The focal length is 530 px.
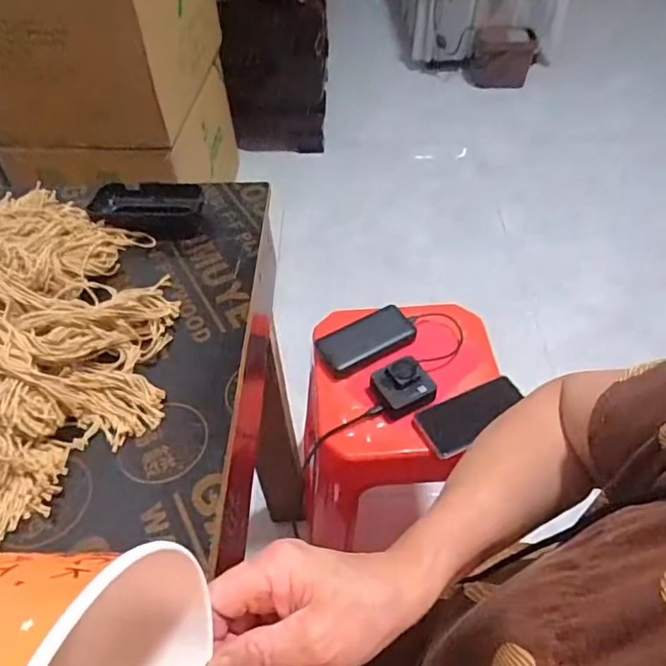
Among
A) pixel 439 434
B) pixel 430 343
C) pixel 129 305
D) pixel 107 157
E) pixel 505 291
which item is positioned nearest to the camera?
pixel 129 305

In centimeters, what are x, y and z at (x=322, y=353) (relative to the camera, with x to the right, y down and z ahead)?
(-1.6, 3.2, 84.0)

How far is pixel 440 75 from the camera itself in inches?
101.33

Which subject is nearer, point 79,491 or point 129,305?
point 79,491

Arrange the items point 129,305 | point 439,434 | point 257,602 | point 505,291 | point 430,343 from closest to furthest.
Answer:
point 257,602, point 129,305, point 439,434, point 430,343, point 505,291

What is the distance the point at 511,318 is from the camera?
2245 mm

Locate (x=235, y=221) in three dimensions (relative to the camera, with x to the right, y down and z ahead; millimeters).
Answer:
(-96, -110, 527)

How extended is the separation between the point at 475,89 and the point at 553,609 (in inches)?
105.56

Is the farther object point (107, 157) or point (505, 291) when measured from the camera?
point (505, 291)

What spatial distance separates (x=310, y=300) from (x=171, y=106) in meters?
0.733

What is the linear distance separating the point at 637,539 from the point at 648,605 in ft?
0.108

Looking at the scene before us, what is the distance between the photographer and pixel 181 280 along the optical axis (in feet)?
1.563

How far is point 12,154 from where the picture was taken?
1.174 meters

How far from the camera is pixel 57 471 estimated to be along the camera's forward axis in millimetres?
355

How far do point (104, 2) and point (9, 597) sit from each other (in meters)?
0.999

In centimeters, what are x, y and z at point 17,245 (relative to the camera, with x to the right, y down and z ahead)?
(-25.7, -7.2, 43.2)

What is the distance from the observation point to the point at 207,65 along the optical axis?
1.423 metres

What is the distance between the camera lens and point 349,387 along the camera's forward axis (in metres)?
0.815

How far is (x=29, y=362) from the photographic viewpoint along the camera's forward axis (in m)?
0.368

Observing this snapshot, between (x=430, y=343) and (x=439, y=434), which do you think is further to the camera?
(x=430, y=343)

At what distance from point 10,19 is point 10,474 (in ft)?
3.264

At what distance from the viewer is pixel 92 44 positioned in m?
1.003

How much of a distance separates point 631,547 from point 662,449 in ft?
0.199
